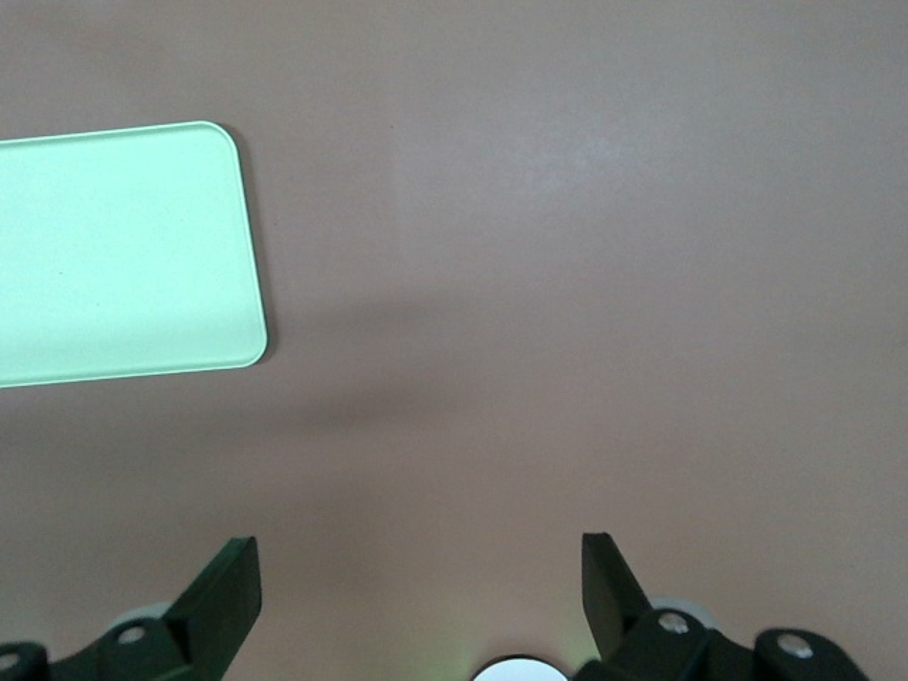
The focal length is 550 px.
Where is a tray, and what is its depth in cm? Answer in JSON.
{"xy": [128, 261], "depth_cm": 60.4}
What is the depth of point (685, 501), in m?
0.65
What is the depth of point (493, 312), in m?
0.61
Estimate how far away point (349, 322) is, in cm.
61.6
